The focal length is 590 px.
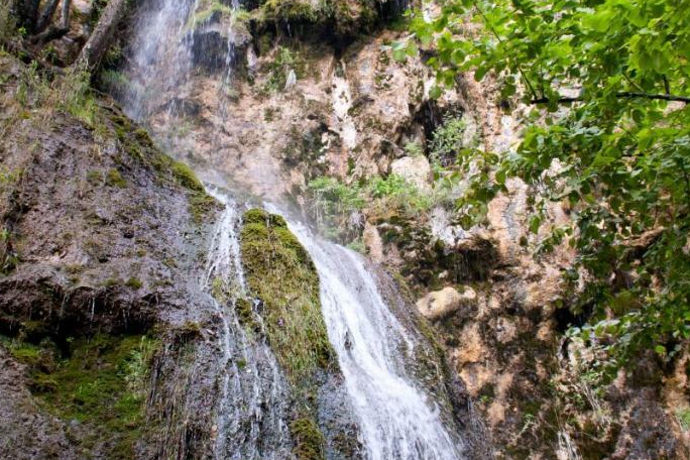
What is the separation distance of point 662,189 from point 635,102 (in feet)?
2.59

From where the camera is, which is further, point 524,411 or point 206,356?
point 524,411

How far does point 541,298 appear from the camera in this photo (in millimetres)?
8581

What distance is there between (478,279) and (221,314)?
544 cm

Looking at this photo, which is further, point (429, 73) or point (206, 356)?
point (429, 73)

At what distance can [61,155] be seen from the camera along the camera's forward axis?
5.14 meters

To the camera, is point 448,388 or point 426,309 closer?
point 448,388

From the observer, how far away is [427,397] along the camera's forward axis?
622cm

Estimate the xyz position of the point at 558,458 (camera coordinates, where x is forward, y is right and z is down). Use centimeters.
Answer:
(782, 278, 297)

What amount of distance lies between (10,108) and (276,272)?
2.83m

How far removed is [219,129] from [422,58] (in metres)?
4.30

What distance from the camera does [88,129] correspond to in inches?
223

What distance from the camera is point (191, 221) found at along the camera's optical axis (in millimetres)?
5760

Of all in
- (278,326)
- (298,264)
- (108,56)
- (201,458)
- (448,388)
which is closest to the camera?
(201,458)

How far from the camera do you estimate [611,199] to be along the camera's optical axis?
321cm

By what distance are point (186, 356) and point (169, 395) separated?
1.05 ft

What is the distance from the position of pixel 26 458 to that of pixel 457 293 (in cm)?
685

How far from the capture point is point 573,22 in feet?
9.37

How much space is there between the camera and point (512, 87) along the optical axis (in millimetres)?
3074

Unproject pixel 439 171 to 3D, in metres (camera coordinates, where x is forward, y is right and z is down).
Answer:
(3.96, 0.64, -0.40)

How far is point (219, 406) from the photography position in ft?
13.4

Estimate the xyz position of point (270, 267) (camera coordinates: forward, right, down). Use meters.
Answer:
(5.61, -0.71, 0.35)

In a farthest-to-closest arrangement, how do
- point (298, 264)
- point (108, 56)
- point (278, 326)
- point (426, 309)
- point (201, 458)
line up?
point (108, 56) > point (426, 309) > point (298, 264) > point (278, 326) > point (201, 458)
